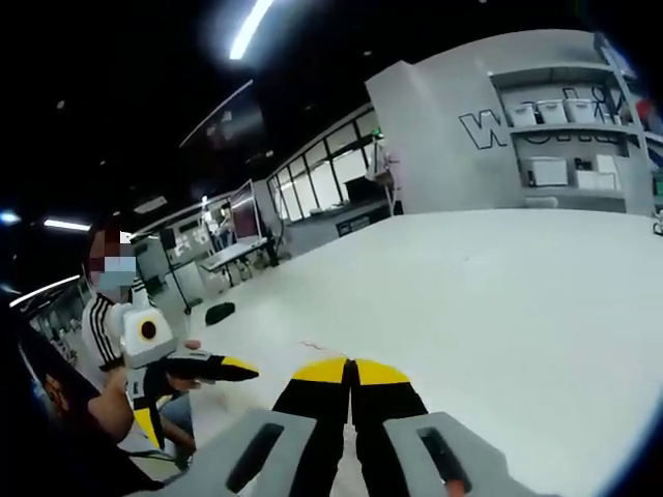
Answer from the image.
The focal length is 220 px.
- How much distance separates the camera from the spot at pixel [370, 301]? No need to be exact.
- roughly 16 inches
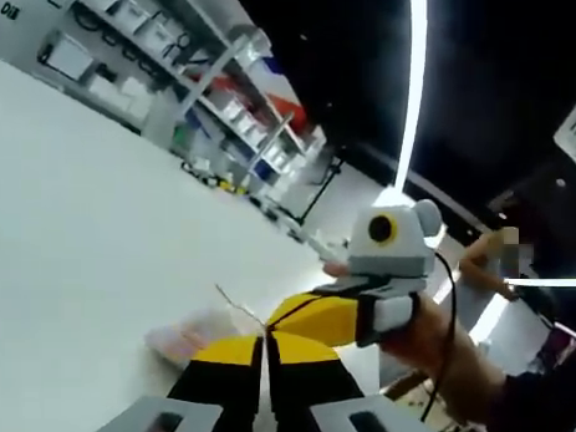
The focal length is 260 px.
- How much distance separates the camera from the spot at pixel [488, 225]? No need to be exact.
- roughly 166 inches
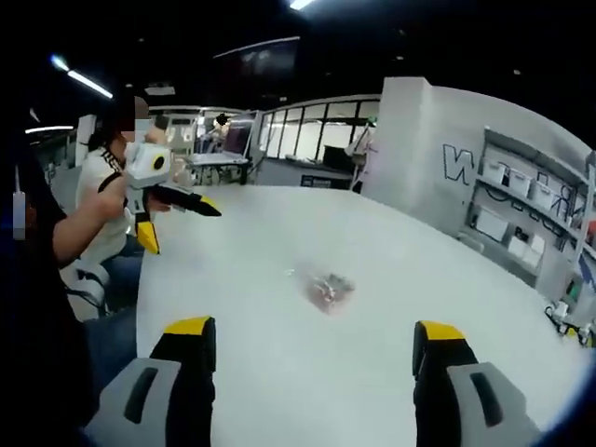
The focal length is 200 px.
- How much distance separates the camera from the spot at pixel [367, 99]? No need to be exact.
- roughly 124 inches
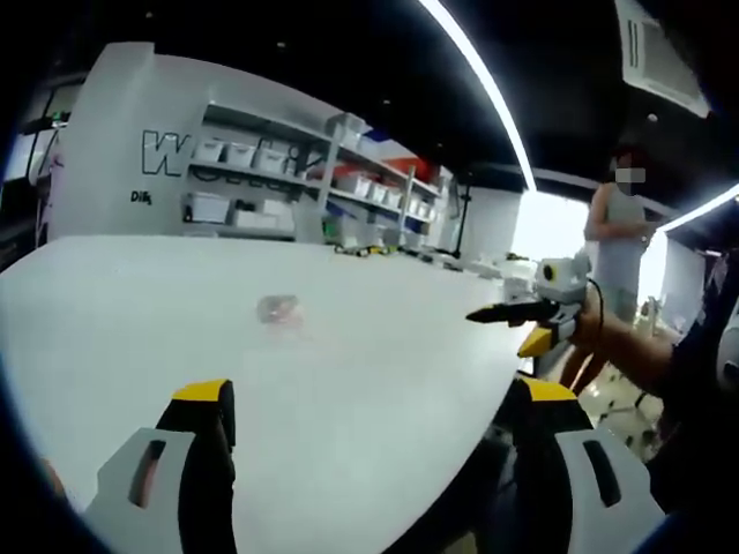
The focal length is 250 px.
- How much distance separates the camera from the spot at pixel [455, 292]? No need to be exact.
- roughly 34 inches
